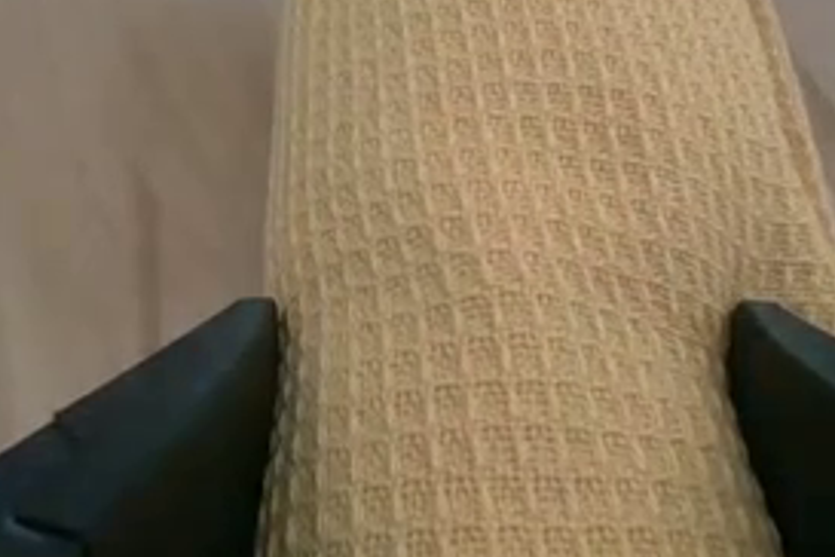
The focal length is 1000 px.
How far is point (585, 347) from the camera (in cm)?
9.7
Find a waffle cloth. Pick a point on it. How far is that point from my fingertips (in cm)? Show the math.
Where the fingertips would meet: at (510, 336), depth ≈ 10.9 cm
Waffle cloth: at (545, 182), depth ≈ 10.8 cm
Ahead = object depth − fingertip depth = 10.8 − 10.9 = -0.1 cm
Right of the fingertips ≈ 0.4 cm
Down from the fingertips ≈ -1.7 cm
Total distance = √(ahead² + right² + down²) = √((-0.1)² + 0.4² + (-1.7)²) = 1.7 cm
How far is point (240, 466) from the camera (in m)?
0.088
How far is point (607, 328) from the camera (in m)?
0.099
